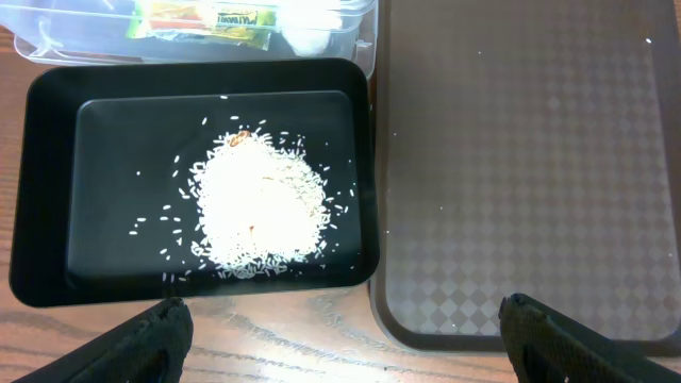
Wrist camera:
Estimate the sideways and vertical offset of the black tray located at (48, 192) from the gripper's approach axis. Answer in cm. 23.8 centimeters left, then 4.9 centimeters down
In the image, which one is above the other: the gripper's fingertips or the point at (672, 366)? the gripper's fingertips
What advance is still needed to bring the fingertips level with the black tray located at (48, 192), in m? 0.177 meters
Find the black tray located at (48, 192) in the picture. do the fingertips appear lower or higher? lower
